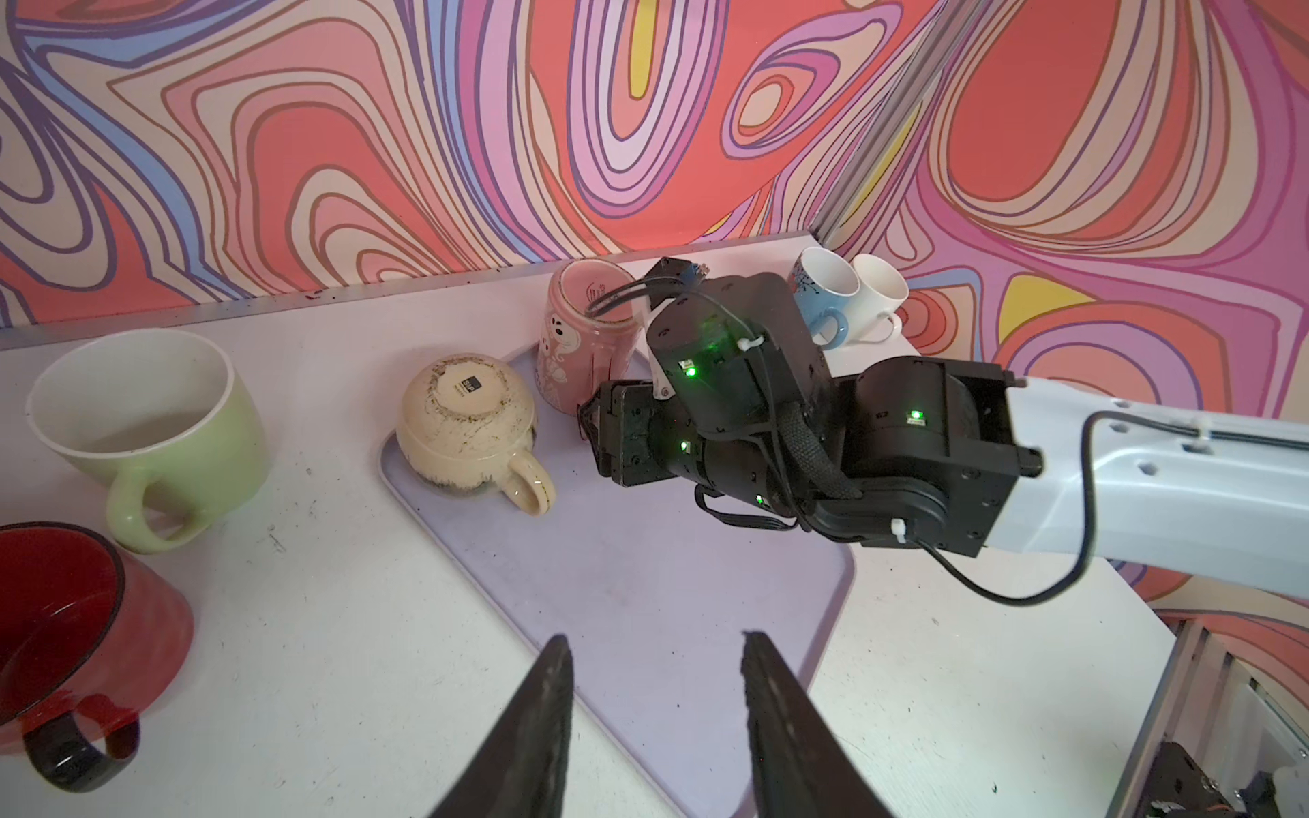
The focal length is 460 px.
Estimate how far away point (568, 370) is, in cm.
39.2
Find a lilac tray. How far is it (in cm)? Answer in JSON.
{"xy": [624, 572], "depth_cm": 38.3}
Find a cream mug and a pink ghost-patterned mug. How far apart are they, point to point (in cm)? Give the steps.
Cream mug: at (465, 433), depth ≈ 31.6 cm
Pink ghost-patterned mug: at (583, 350), depth ≈ 37.4 cm
Offset in the image plane ≈ 9.3 cm
Depth offset = 37.4 − 31.6 = 5.8 cm
Straight-line distance = √(offset in the image plane² + depth offset²) = √(9.3² + 5.8²) = 11.0 cm
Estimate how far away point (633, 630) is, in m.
0.36
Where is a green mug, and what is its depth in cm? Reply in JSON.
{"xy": [143, 407], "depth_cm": 29.0}
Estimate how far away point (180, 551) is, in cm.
30.1
